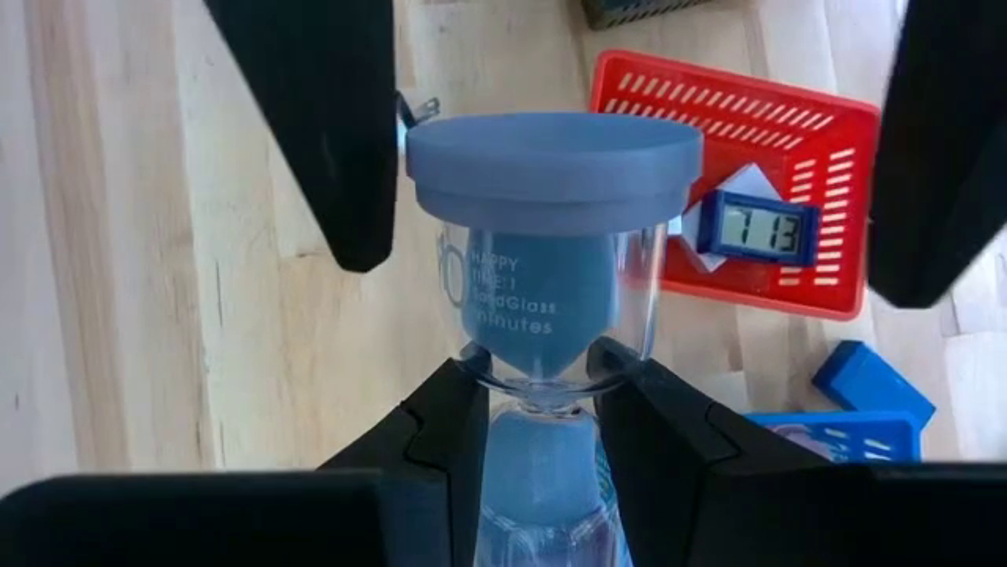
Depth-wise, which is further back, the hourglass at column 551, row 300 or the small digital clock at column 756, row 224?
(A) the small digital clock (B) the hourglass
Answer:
A
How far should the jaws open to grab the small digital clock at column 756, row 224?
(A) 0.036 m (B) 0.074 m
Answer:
A
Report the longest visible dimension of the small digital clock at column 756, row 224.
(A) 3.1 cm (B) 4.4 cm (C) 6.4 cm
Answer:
C
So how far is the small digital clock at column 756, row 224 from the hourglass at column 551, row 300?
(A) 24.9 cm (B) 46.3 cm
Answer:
A
